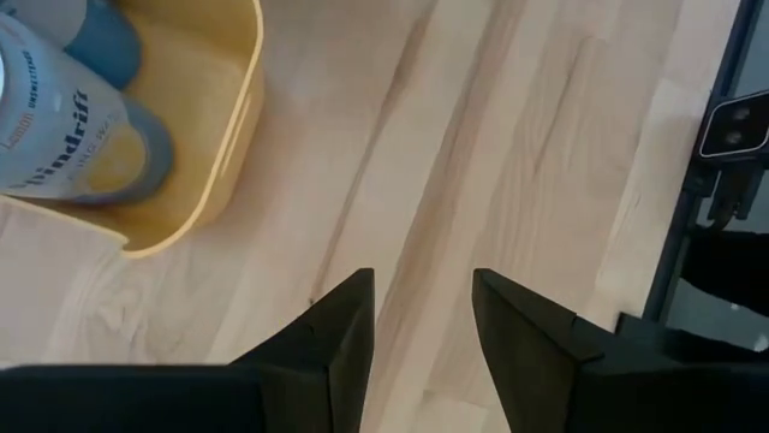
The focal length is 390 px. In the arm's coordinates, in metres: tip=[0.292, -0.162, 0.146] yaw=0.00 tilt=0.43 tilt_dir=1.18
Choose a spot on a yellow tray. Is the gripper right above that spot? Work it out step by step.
Yellow tray: at (198, 83)
Spot straight below the gripper: (364, 260)
Gap right in the image ≈ -0.108 m
Gap up in the image ≈ 0.113 m
Image right, in the arm's axes = (cos(yaw), sin(yaw)) = (cos(0.00), sin(0.00)) = (1.000, 0.000)
Image up, in the arm's axes = (-sin(yaw), cos(yaw)) = (0.000, 1.000)
Move = gap right × image right + gap up × image up = -0.108 × (1.000, 0.000) + 0.113 × (0.000, 1.000) = (-0.108, 0.113) m
New position = tip + move = (0.292, -0.162) + (-0.108, 0.113) = (0.184, -0.049) m
Distance to move = √((-0.108)² + 0.113²) = 0.156 m
Lined up (within 0.02 m)? 0.156 ≥ 0.02, so no
